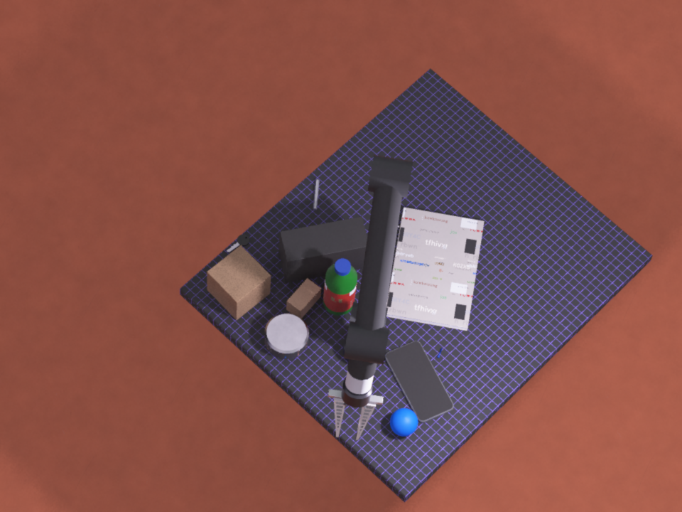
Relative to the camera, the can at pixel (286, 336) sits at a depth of 3.9 m.
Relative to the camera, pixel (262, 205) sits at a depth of 5.0 m.
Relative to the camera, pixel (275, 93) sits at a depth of 5.1 m.
